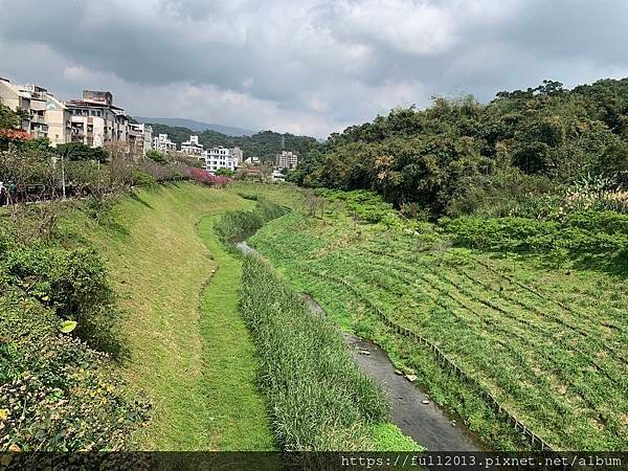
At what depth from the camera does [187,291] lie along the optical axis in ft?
76.8

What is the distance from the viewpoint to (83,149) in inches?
1905

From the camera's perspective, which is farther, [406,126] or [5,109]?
[406,126]

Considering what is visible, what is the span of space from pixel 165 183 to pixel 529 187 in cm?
3617

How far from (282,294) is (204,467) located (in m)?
11.4

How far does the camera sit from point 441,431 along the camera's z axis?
45.7 ft

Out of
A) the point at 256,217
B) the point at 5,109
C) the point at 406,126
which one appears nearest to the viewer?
the point at 5,109

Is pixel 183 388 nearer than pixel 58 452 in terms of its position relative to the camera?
No

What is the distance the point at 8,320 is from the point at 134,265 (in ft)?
44.5

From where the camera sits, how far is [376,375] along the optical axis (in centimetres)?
1744

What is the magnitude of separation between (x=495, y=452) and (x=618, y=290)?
10.6 metres

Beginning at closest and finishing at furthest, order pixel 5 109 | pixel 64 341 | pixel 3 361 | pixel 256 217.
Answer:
pixel 3 361 < pixel 64 341 < pixel 5 109 < pixel 256 217

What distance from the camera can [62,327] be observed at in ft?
35.2

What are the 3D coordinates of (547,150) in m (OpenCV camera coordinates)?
(20.58, -7.50, 41.59)

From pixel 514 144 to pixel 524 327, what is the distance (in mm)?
32927

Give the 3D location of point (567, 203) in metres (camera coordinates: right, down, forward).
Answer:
(16.71, -2.10, 31.12)

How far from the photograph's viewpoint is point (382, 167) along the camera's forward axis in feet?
181

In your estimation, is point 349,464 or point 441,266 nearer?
point 349,464

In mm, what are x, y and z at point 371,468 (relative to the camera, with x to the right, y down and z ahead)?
(1230, 5022, 10195)

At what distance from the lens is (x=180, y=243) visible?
32.4m

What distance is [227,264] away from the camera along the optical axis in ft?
103

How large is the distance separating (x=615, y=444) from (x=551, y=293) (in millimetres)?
9434

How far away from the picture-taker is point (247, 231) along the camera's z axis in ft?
165
